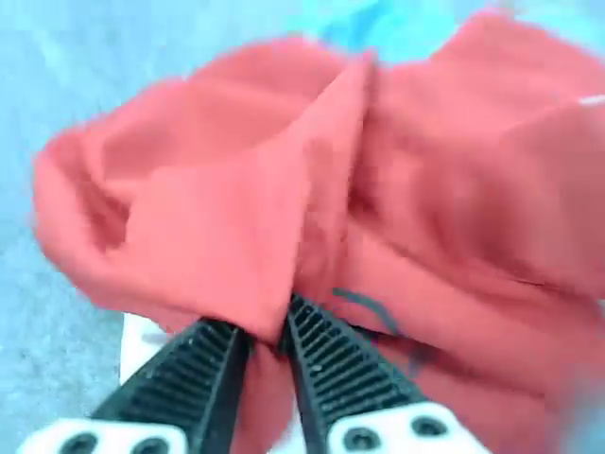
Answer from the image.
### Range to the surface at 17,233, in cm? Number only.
23.6

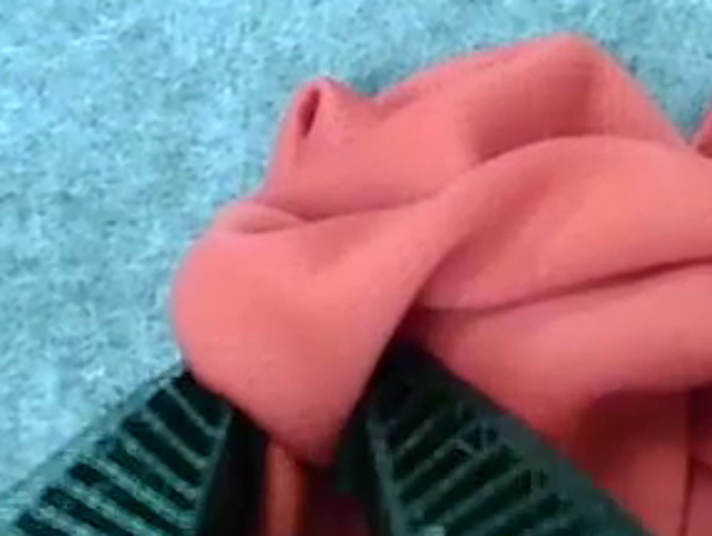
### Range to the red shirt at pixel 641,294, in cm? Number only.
11.8

